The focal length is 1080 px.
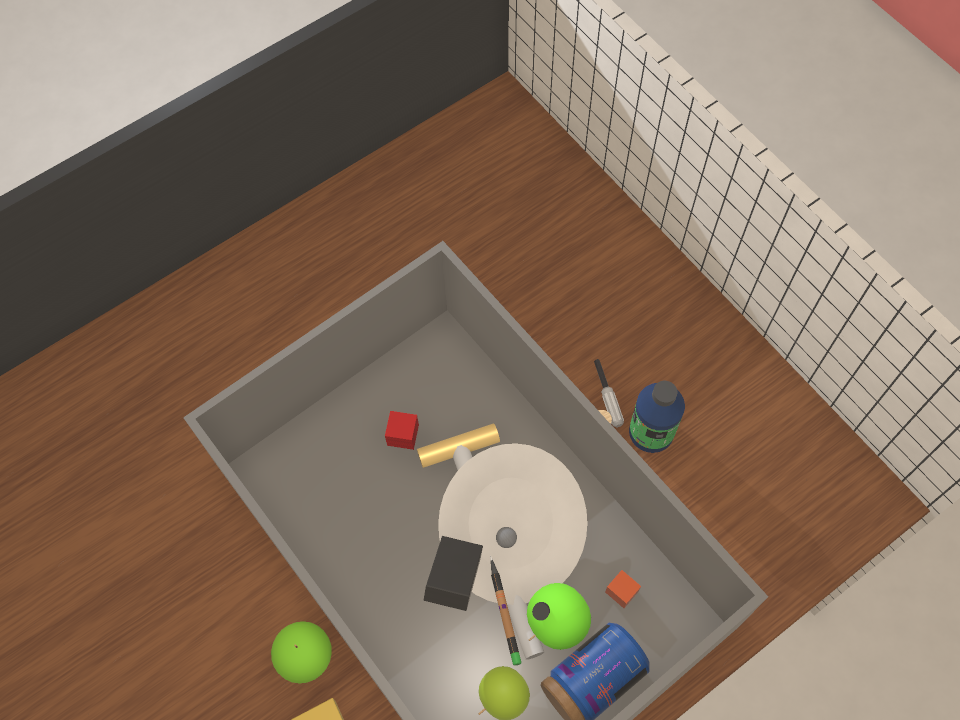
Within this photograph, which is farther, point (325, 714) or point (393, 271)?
point (393, 271)

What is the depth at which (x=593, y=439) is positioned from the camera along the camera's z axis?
1.360 metres

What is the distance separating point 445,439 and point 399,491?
93 millimetres

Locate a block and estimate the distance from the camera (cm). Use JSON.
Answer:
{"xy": [401, 430], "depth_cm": 144.5}

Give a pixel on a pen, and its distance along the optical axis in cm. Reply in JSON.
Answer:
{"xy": [505, 615], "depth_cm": 132.1}

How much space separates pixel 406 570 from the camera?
1402mm

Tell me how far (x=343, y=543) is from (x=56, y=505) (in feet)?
1.292

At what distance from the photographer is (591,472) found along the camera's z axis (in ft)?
4.768

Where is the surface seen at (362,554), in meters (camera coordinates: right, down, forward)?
(-0.154, 0.254, 1.412)

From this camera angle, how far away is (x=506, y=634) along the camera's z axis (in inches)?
51.65

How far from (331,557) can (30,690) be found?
40.3cm

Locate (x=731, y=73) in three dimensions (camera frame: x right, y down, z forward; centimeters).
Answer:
(58.5, -66.7, 251.3)

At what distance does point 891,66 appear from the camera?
98.96 inches

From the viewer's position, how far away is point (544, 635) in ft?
4.265

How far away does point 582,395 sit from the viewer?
132.1cm

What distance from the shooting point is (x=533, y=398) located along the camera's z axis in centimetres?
147.0

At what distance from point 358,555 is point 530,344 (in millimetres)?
358

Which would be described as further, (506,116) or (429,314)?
(506,116)
